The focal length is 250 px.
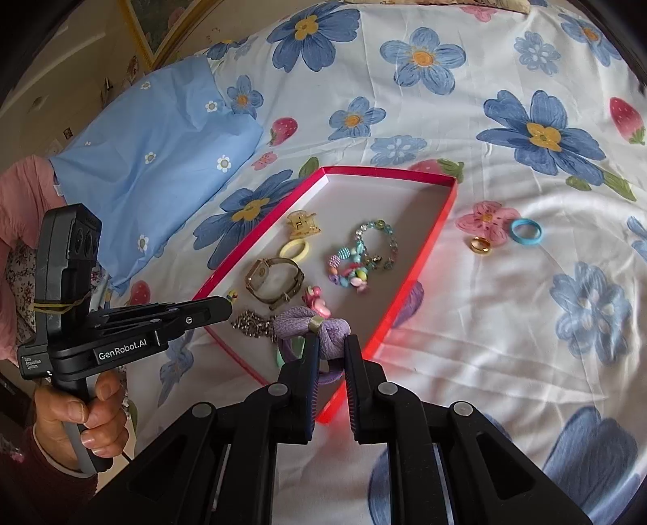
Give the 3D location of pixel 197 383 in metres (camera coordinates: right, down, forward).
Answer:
(-0.136, 0.111, 0.216)

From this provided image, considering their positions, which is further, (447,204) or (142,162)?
(142,162)

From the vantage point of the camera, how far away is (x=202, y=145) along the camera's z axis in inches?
22.94

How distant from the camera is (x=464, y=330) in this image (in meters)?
0.164

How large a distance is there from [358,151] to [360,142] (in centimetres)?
3.2

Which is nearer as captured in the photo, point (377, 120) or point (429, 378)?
point (429, 378)

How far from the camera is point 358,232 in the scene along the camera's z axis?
0.269 metres

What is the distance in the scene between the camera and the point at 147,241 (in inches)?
19.47

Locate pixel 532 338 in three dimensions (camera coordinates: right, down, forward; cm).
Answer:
(15.5, 4.6, 13.7)

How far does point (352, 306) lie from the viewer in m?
0.215

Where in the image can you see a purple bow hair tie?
(311, 329)

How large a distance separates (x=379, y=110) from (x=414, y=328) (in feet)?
1.613

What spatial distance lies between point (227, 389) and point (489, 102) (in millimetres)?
622

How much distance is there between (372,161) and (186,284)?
39.2cm

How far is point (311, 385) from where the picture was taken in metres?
0.080

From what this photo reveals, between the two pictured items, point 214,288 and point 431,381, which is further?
point 214,288

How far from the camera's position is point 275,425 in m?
0.063

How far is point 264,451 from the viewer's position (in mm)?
50
